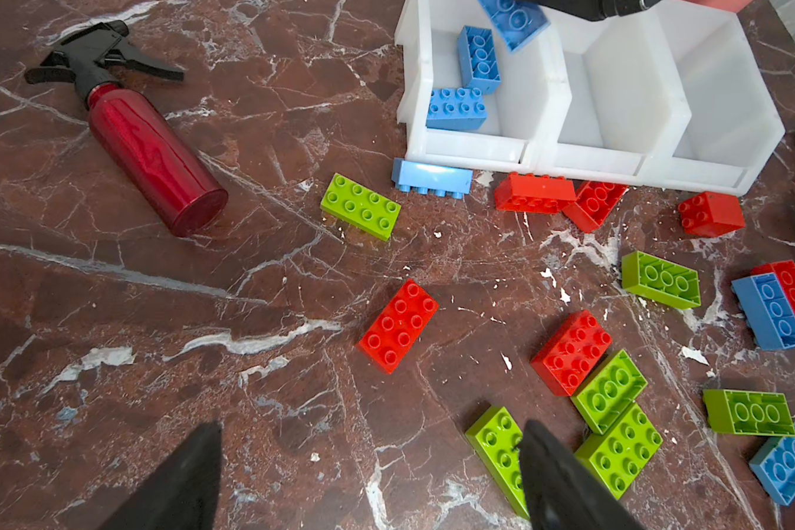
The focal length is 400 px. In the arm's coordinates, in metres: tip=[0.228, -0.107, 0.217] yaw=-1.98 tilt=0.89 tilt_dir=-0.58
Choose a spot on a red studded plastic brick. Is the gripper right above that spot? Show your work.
Red studded plastic brick: pixel (390, 338)
Going straight down, the gripper lands at: (307, 419)
Offset right in the picture ≈ 0.057 m
Offset up in the picture ≈ 0.051 m
Picture right, in the arm's axes = (cos(yaw), sin(yaw)) = (cos(-1.98), sin(-1.98)) = (-0.398, -0.917)
Picture up, in the arm's axes = (-sin(yaw), cos(yaw)) = (0.917, -0.398)
Move = offset right × picture right + offset up × picture up = 0.057 × (-0.398, -0.917) + 0.051 × (0.917, -0.398) = (0.024, -0.073) m
Goal = tip + move = (0.228, -0.107) + (0.024, -0.073) = (0.252, -0.180) m
Length of the move = √(0.024² + (-0.073)²) = 0.077 m
Lined up (within 0.02 m)? 0.077 ≥ 0.02, so no
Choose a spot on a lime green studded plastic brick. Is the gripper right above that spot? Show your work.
Lime green studded plastic brick: pixel (350, 203)
Going straight down, the gripper lands at: (307, 419)
Offset right in the picture ≈ 0.026 m
Offset up in the picture ≈ 0.153 m
Picture right, in the arm's axes = (cos(yaw), sin(yaw)) = (cos(-1.98), sin(-1.98)) = (-0.398, -0.917)
Picture up, in the arm's axes = (-sin(yaw), cos(yaw)) = (0.917, -0.398)
Move = offset right × picture right + offset up × picture up = 0.026 × (-0.398, -0.917) + 0.153 × (0.917, -0.398) = (0.130, -0.085) m
Goal = tip + move = (0.228, -0.107) + (0.130, -0.085) = (0.358, -0.192) m
Length of the move = √(0.130² + (-0.085)²) = 0.155 m
Lined up (within 0.02 m)? 0.155 ≥ 0.02, so no
